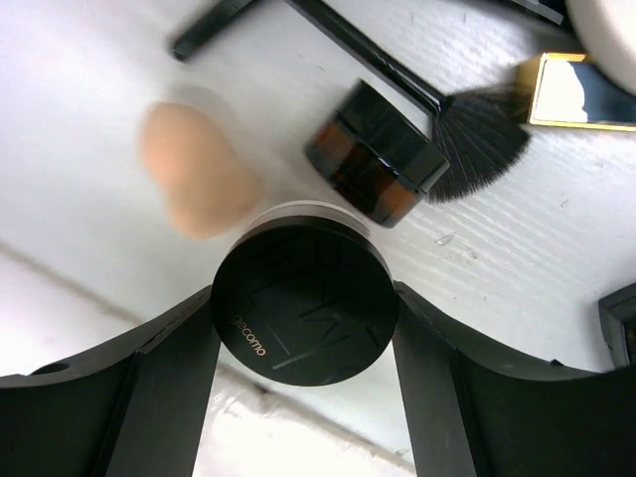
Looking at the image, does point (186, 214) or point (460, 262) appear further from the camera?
point (460, 262)

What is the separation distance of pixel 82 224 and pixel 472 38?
19.7cm

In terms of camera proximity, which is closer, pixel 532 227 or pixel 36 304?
pixel 532 227

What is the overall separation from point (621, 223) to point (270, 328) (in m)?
0.148

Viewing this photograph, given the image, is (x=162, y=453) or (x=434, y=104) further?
(x=434, y=104)

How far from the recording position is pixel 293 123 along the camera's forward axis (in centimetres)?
16.7

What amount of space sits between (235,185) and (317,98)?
0.050m

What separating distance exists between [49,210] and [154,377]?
0.162 metres

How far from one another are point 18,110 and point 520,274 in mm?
245

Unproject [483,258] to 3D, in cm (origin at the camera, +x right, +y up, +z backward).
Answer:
(7.2, -0.8, -17.2)

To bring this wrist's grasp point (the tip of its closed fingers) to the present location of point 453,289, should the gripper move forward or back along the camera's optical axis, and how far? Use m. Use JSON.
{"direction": "forward", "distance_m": 0.029}

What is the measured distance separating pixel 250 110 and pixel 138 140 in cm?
5.6

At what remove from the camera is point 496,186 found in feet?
0.533

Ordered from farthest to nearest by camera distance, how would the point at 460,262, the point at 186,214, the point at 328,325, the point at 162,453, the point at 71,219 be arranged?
the point at 71,219
the point at 460,262
the point at 186,214
the point at 328,325
the point at 162,453

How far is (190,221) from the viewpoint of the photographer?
153 mm

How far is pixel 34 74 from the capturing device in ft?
0.586

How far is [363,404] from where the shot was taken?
0.203 metres

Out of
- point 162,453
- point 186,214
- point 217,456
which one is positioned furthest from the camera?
point 217,456

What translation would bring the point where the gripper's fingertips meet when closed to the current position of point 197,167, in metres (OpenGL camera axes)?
(-0.042, 0.047, 0.000)

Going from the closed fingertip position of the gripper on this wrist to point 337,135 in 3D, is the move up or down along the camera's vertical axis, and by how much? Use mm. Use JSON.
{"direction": "up", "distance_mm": 54}

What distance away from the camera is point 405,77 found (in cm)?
15.3

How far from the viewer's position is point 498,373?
64mm

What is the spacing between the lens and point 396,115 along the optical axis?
126mm

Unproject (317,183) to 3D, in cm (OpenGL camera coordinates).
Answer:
(-0.1, 2.6, -17.3)

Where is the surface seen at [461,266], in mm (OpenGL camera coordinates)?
(63, -11, -174)

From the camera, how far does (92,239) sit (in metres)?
0.199

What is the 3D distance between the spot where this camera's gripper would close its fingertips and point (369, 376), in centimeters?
7.5
